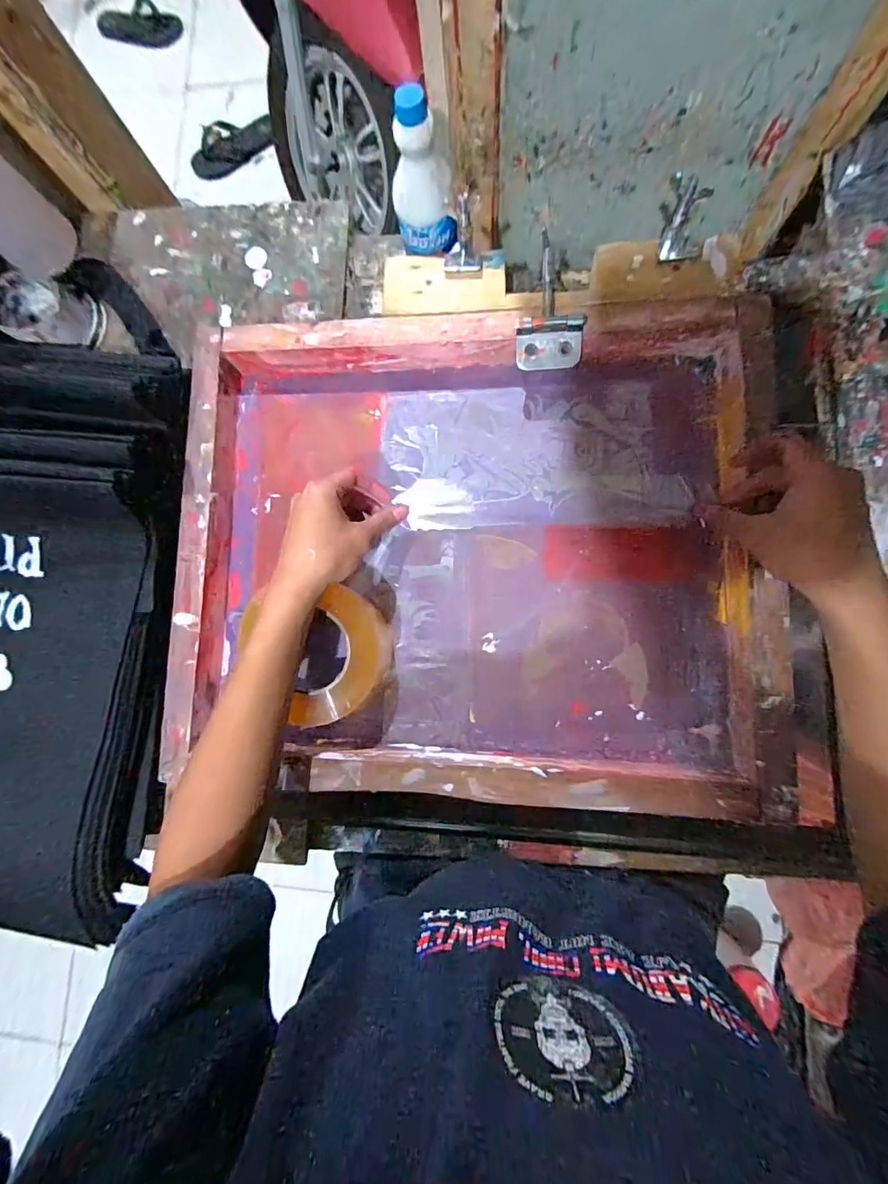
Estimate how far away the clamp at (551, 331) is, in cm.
42.3
